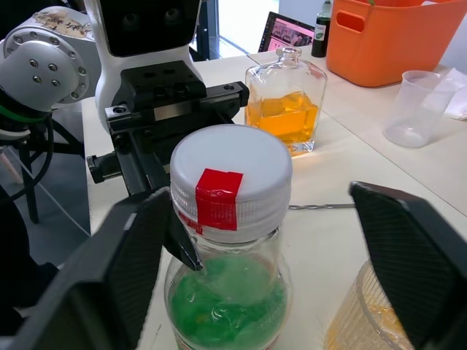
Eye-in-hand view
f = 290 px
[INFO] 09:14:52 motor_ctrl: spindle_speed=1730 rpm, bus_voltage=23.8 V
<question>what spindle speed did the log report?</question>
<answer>1730 rpm</answer>
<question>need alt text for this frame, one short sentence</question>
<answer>A robot gripper reaches toward a white-lidded clear jar on a cluttered white table while another robot arm stands beside it.</answer>
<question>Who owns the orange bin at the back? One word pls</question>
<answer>Unknown</answer>
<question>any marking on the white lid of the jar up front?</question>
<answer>Yes, there's a red strip stuck on the side of the lid and running down over its edge.</answer>
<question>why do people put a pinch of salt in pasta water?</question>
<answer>It seasons the pasta as it cooks, so it tastes less bland.</answer>
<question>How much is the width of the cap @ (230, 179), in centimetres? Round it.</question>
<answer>3 cm</answer>
